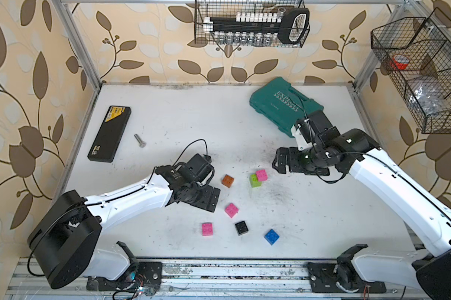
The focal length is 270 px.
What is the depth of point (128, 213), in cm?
50.8
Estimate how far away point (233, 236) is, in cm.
83.0
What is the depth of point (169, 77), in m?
1.237
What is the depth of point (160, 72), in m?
1.210
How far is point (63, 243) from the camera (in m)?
0.447
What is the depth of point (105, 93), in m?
1.212
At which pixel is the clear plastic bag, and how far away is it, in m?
(428, 97), 0.710 m
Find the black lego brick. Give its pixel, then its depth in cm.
(241, 227), 82.5 cm
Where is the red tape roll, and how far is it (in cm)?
(399, 61), 81.6 cm
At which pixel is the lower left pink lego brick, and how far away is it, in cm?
(207, 228), 82.3 cm
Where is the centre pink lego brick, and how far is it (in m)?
(231, 210), 0.869 m
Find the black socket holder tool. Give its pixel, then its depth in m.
(291, 26), 0.856 m
